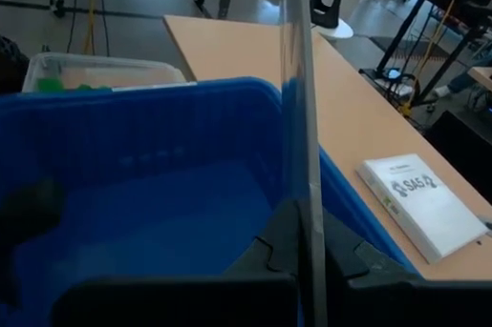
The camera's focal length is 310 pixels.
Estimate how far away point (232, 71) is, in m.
1.03
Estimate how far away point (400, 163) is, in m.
0.88
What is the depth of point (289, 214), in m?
0.09
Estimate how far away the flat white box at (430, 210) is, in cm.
75.7
